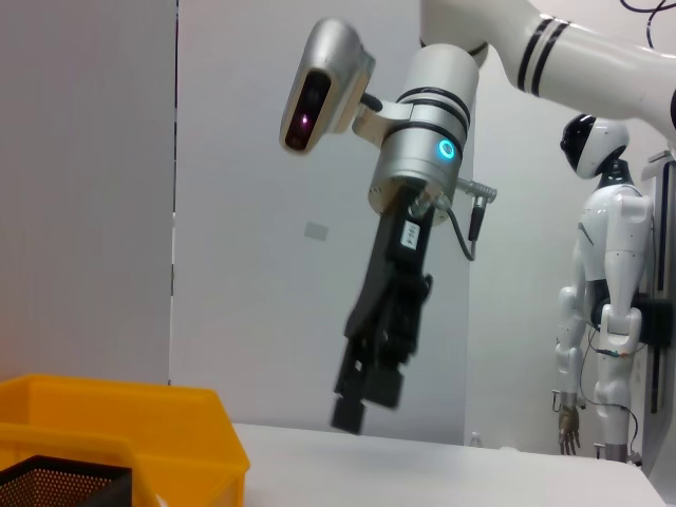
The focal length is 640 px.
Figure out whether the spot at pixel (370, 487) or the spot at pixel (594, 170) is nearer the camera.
The spot at pixel (370, 487)
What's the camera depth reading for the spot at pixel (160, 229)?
85.1cm
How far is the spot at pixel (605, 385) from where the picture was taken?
178.3cm
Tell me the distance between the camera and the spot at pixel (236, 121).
87.6cm
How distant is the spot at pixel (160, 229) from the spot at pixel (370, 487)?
42.3cm
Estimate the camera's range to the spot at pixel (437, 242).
84.5cm
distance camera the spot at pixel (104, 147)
72.1cm
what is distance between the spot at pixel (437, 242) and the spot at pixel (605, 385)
118.1cm
